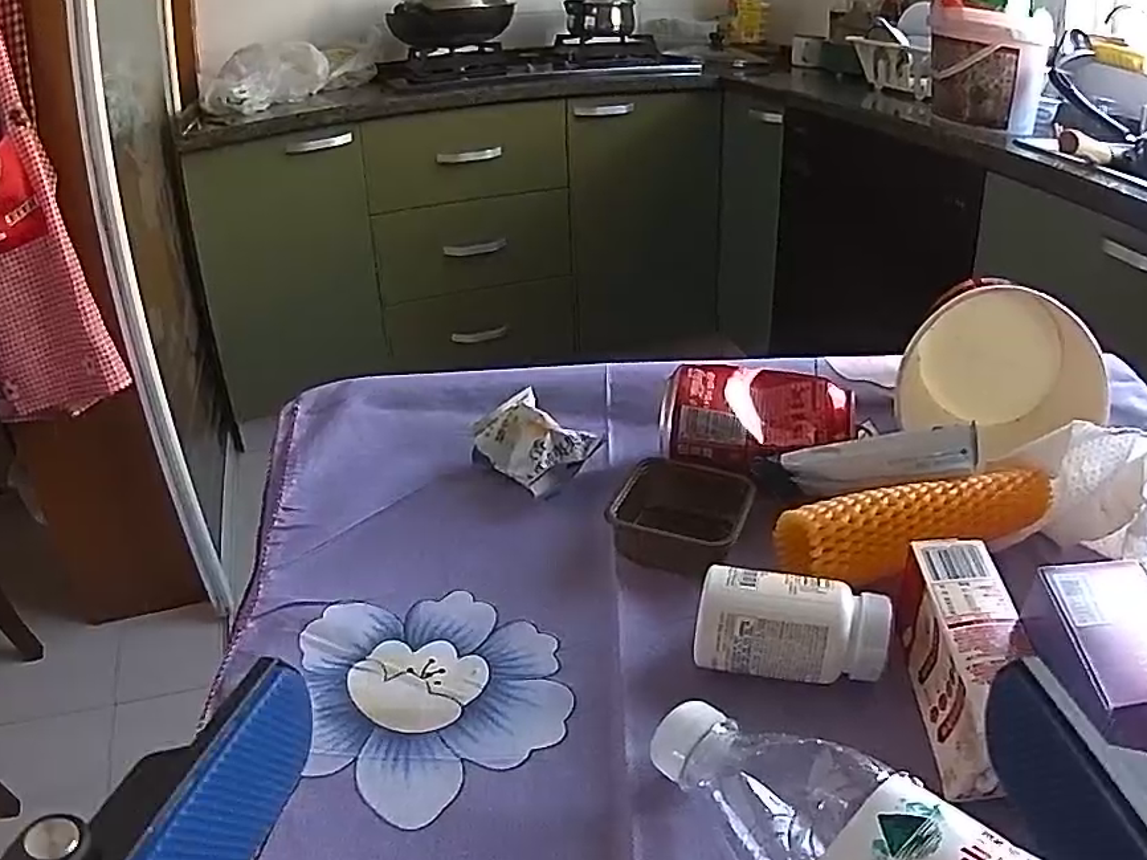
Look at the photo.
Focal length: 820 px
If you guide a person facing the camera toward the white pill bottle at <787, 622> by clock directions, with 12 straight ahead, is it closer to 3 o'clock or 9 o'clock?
9 o'clock
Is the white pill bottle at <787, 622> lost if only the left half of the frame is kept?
yes
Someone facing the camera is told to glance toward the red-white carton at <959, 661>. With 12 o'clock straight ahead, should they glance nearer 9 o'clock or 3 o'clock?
9 o'clock
